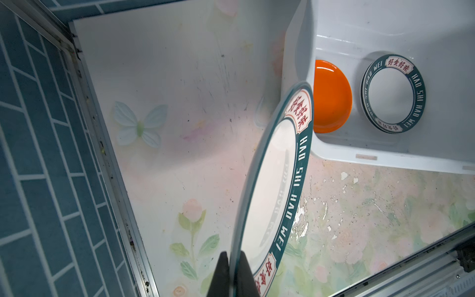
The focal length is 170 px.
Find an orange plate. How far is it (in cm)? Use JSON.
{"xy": [332, 90], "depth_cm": 37.4}
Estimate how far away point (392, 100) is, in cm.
43.3
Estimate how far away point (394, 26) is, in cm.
37.0
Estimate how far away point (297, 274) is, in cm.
39.0
